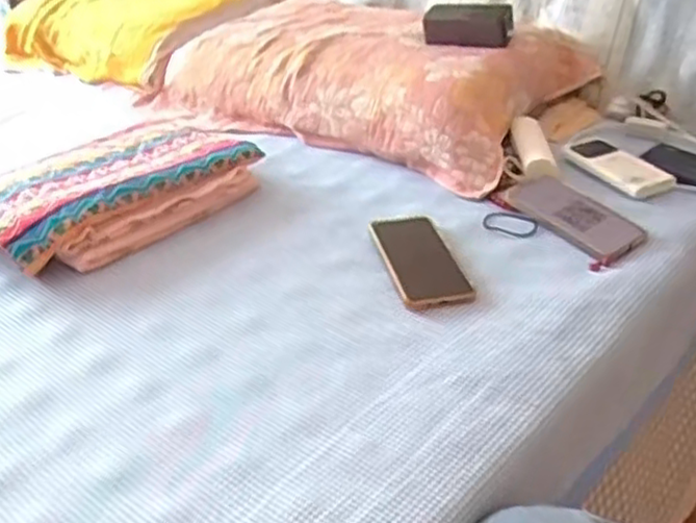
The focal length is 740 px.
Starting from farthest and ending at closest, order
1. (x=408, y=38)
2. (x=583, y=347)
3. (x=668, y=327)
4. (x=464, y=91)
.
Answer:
(x=408, y=38) → (x=464, y=91) → (x=668, y=327) → (x=583, y=347)

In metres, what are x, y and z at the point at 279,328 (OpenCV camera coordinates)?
(-0.070, 0.068, 0.748)

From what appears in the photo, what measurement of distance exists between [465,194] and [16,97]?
3.425 feet

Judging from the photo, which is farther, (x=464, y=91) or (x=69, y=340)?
(x=464, y=91)

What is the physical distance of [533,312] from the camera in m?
0.753

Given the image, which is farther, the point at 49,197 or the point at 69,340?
the point at 49,197

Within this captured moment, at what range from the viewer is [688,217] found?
89.1 cm

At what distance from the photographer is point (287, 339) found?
2.404ft

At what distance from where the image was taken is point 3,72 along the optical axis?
1579mm

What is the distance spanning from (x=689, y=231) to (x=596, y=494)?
33.6 cm

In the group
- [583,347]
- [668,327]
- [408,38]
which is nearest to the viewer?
[583,347]

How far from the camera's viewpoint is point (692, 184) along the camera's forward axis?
942mm

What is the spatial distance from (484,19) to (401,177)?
280 mm

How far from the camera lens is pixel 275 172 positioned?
1.021m

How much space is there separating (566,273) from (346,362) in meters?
0.276

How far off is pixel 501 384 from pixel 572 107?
0.672 m

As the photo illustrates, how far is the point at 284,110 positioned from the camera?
1.149 m

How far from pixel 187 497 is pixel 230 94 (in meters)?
0.802

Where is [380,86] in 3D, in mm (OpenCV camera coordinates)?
(47, -253, 1070)

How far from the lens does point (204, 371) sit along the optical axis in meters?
0.695

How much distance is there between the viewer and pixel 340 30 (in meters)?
1.228

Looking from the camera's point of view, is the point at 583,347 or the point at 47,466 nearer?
the point at 47,466

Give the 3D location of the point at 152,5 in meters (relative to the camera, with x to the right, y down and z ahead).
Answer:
(-0.395, -0.515, 1.484)
